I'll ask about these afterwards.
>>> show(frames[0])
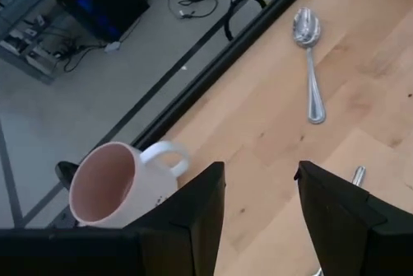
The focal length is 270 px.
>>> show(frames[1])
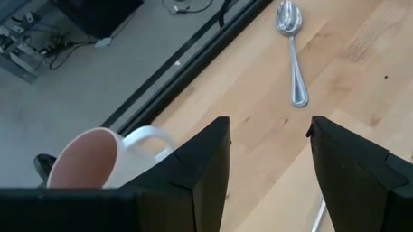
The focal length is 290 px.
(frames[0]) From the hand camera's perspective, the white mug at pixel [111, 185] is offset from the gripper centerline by 12.5 centimetres down.
